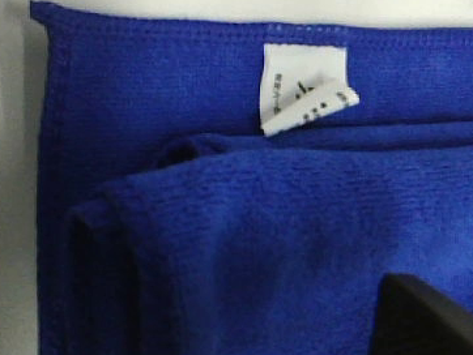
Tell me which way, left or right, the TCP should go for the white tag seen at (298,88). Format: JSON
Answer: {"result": "right"}
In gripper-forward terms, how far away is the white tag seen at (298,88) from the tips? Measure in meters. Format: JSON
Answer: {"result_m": 0.065}
